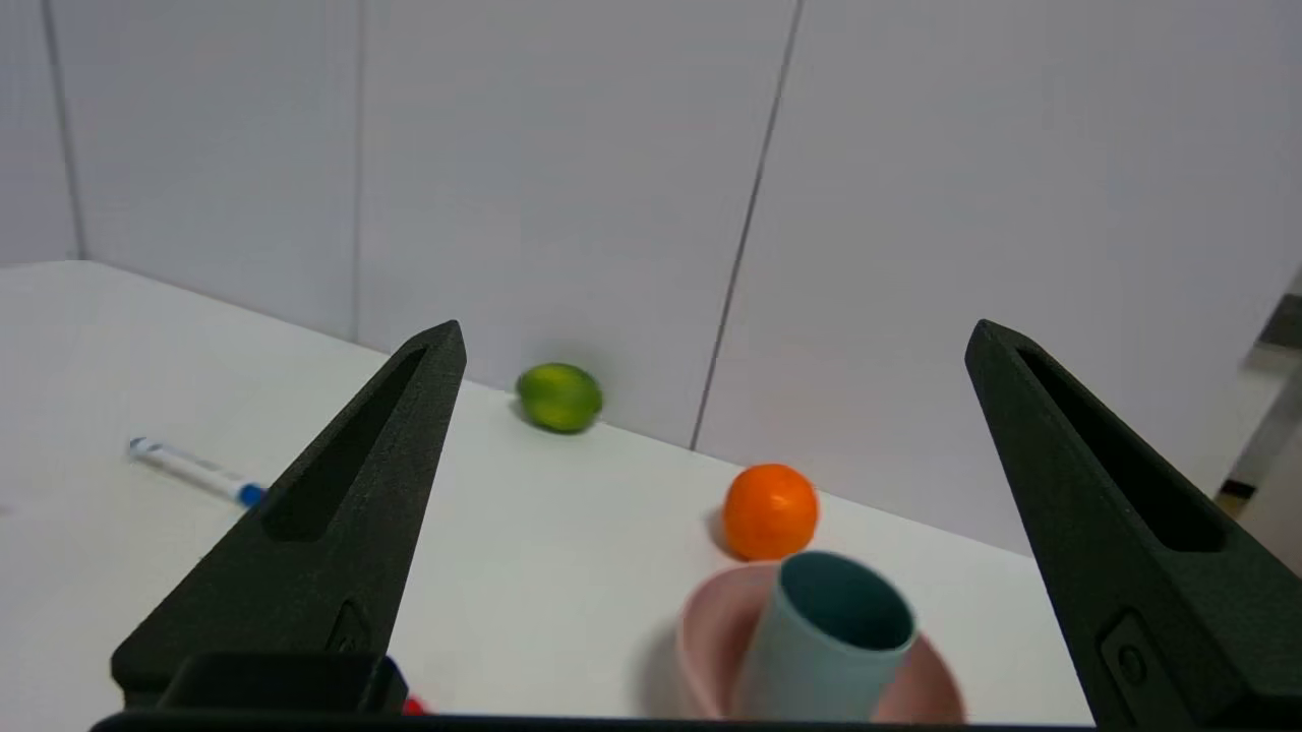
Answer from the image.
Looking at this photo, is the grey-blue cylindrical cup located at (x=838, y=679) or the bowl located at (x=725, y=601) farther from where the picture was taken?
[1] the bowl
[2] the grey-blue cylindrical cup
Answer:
[1]
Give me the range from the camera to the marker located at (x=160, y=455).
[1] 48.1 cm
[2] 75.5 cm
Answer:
[1]
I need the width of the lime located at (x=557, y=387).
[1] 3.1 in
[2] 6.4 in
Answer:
[1]
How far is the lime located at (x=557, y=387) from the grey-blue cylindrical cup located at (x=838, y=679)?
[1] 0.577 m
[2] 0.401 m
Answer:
[2]
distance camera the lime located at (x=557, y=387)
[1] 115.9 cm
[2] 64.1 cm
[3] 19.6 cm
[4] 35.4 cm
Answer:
[2]
